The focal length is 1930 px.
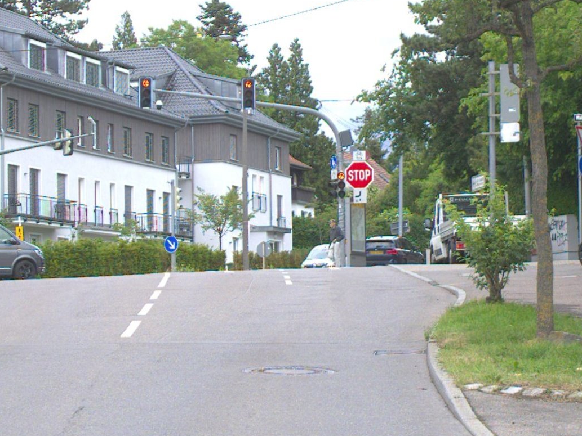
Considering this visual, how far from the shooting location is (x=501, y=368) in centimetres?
1624

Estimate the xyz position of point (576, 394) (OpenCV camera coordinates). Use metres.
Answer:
(2.13, 1.31, 14.48)

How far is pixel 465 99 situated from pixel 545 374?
2151 inches

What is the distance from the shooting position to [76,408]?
14.5m

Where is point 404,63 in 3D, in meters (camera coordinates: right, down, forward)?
(4.27, -5.78, 72.81)

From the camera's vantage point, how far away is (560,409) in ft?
46.1

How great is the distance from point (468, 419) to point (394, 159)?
155 ft

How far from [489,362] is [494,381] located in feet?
5.31

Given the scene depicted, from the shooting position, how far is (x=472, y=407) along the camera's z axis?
1413cm

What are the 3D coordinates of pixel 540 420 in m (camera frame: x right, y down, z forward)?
(1.73, 1.40, 13.45)

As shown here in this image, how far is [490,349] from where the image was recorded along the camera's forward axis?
18.1 metres

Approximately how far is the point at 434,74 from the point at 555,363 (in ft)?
179

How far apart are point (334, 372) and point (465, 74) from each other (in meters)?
51.9

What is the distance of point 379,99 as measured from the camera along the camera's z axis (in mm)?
72114

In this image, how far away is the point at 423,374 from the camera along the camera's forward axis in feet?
56.9

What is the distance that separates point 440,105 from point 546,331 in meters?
50.2

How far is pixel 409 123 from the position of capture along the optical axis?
72359 mm

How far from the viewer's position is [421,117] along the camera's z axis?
7237 cm
